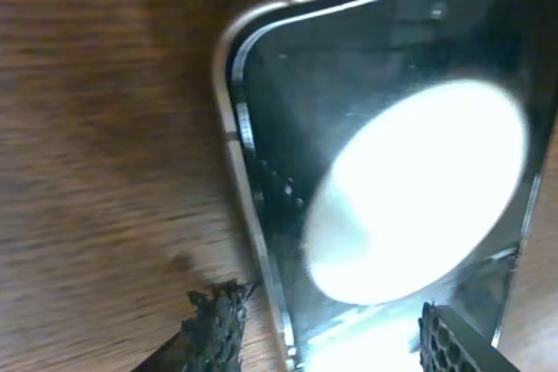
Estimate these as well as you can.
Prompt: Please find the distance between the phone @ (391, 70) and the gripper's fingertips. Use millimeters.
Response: About 54 mm.

